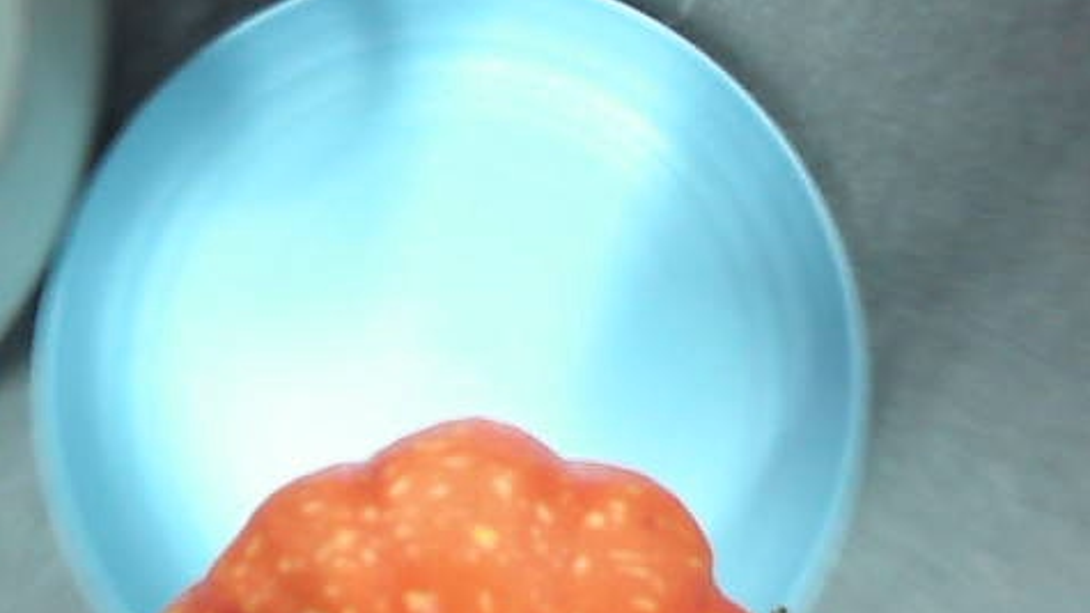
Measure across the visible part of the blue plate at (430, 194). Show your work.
Actual size: about 19.7 cm
Opposite edges: (44, 303), (852, 285)
Size in pixels = sqrt((852 - 44)^2 + (303 - 285)^2) = 808 px
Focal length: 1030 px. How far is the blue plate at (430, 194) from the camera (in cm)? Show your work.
Depth = focal length * actual size / size in pixels = 1030 * 19.7 / 808 = 25.1 cm
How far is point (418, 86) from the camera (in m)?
0.262
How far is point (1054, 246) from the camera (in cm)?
25.8
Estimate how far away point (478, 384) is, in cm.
27.5
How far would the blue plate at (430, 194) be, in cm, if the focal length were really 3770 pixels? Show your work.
Depth = focal length * actual size / size in pixels = 3770 * 19.7 / 808 = 91.9 cm
